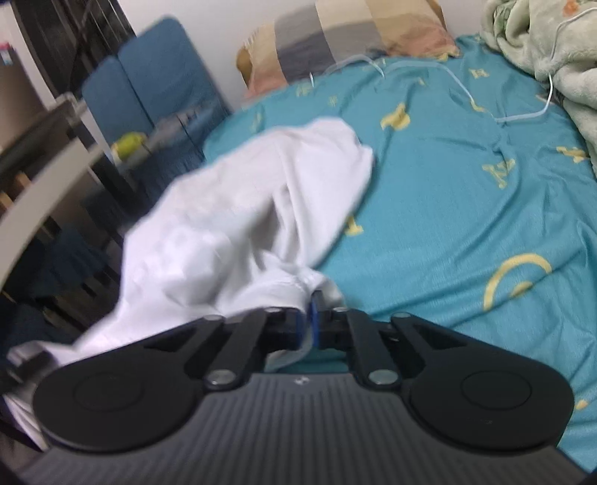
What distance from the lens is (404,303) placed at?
0.595 ft

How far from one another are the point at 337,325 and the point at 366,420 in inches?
1.89

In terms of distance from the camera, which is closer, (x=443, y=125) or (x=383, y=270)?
(x=383, y=270)

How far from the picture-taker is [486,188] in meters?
0.248

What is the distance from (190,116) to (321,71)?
0.571 meters

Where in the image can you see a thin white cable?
(466,93)

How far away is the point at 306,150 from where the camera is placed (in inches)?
14.50

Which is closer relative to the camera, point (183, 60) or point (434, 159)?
point (434, 159)

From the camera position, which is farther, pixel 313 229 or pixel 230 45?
pixel 230 45

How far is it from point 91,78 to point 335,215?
1568 mm

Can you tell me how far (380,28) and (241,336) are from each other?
954mm

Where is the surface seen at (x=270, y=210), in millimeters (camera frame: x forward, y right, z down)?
(285, -33, -22)

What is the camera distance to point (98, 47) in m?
1.029

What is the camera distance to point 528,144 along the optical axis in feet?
0.903

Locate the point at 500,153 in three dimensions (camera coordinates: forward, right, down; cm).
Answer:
(27.6, 25.0, -10.0)

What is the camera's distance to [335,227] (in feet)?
0.880

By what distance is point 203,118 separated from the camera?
0.933 m

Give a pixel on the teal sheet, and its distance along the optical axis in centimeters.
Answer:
(466, 194), 25.2 centimeters

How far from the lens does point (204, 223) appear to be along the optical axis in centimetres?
21.0
